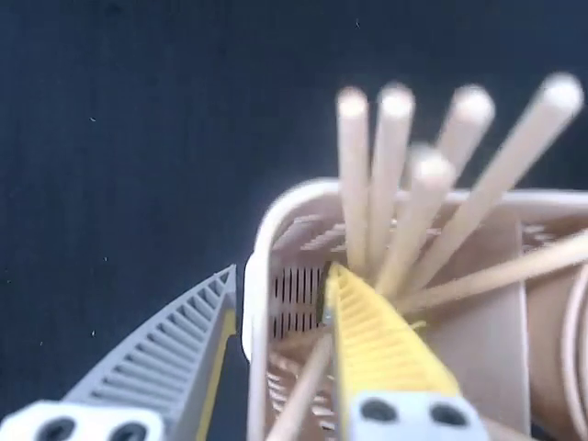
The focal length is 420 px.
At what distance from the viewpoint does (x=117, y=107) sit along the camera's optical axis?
0.25 metres

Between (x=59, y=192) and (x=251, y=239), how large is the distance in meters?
0.11

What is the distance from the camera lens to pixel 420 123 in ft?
0.86

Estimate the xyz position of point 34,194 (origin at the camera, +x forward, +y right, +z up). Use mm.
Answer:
(241, -143, 12)

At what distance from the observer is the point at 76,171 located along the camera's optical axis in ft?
0.80

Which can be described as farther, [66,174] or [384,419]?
[66,174]

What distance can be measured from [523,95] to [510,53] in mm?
29

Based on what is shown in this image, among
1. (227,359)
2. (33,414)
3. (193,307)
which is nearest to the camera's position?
(33,414)

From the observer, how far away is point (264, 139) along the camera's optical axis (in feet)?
0.83

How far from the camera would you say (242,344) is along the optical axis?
236mm

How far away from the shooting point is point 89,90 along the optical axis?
25.1 centimetres

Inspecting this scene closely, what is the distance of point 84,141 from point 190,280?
0.339 feet

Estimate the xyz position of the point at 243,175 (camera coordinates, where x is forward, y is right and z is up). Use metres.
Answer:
(0.251, -0.025, 0.024)

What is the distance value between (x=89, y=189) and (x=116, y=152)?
0.03 m

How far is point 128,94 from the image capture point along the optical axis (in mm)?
252

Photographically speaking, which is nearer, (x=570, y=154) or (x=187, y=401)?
(x=187, y=401)

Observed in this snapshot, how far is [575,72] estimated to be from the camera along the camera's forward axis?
0.905 feet

